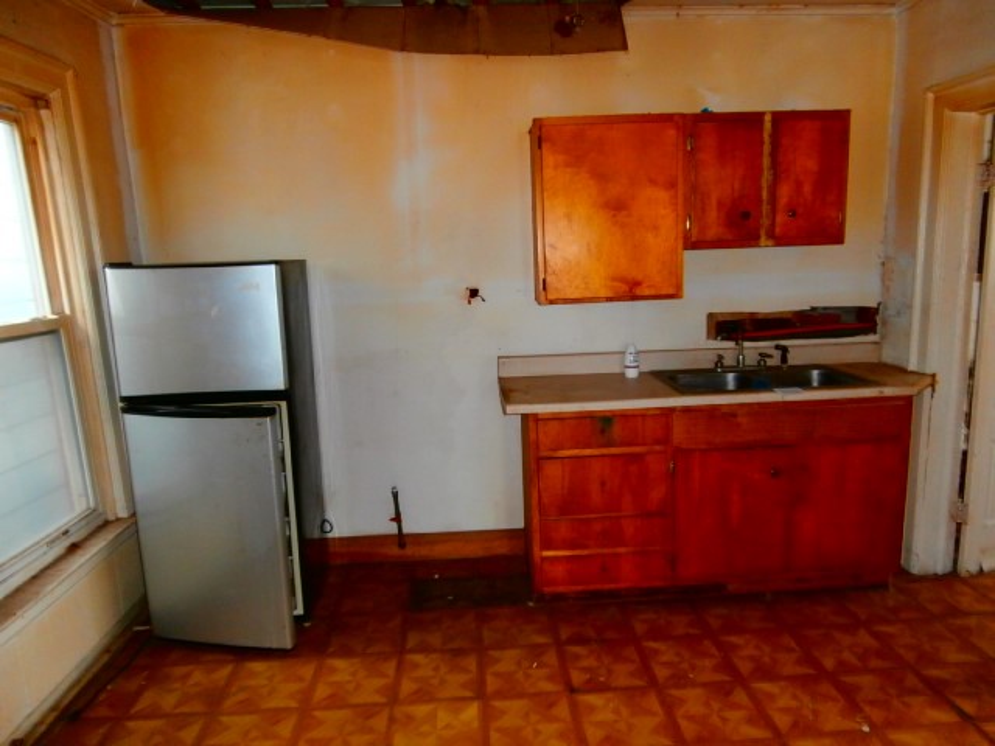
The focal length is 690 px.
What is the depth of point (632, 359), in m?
3.201
